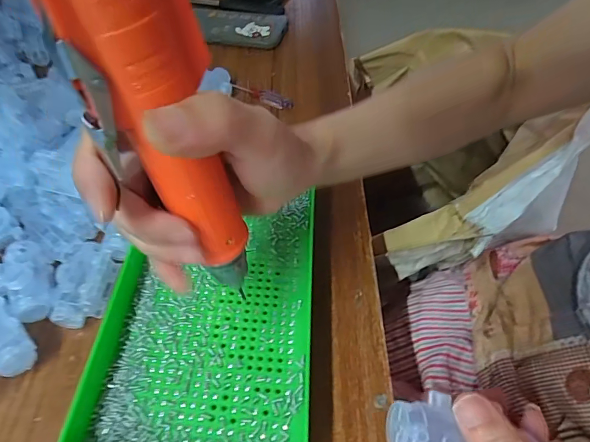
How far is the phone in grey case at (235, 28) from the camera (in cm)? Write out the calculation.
Endpoints: (196, 16), (288, 24)
True size ≈ 13.9 cm
Size in pixels = √((288 - 196)² + (24 - 16)²) = 92 px
Focal length ≈ 400 px
Distance = focal length · true size / size in pixels = 400 · 13.9 / 92 = 60.4 cm
